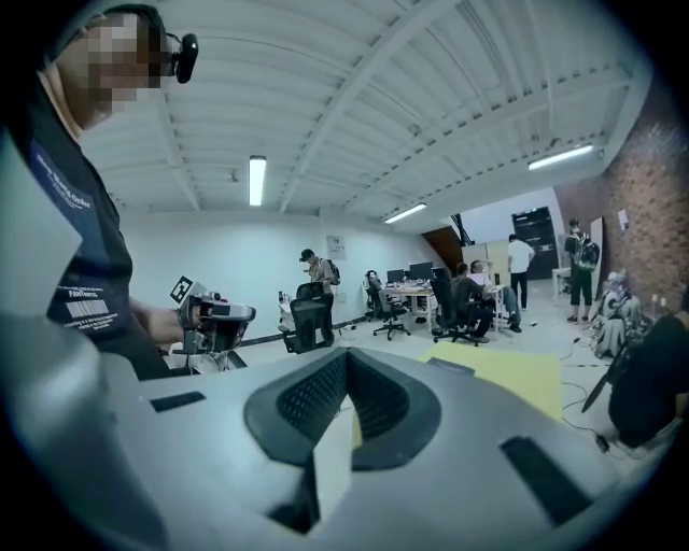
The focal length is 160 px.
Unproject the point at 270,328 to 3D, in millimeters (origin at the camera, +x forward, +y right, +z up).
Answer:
(3094, -1573, -1195)

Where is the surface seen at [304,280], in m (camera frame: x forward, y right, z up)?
(3.525, -0.940, -0.203)

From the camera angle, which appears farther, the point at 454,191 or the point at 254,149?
the point at 454,191

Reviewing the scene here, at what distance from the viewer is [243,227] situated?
301.8 centimetres

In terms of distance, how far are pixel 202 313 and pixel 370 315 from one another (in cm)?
414.3

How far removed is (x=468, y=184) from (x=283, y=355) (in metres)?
4.938

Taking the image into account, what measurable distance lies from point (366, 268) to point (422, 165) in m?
2.776

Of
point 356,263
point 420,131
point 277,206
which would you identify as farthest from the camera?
point 356,263

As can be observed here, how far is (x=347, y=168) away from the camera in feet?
8.135

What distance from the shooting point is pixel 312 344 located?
1663 mm

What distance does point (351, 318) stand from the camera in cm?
393.1

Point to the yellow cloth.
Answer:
(517,372)

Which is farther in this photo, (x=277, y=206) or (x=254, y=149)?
(x=277, y=206)

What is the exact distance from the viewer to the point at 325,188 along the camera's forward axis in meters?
3.090

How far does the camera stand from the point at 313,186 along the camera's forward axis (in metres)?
2.970

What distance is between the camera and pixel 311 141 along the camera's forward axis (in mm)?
1651

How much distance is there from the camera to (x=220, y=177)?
2052mm

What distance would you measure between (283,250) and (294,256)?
273 millimetres
